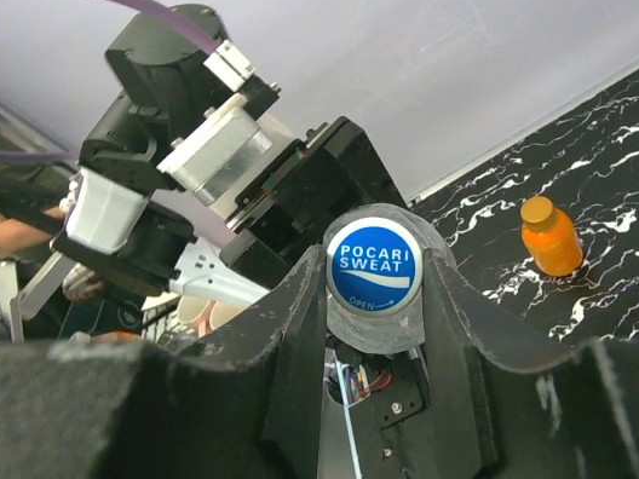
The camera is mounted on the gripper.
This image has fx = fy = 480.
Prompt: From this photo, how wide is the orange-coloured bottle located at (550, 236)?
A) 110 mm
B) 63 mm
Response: B)

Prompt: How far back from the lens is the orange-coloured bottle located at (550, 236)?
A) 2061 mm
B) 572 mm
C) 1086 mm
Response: B)

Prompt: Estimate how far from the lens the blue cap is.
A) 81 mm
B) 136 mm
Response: B)

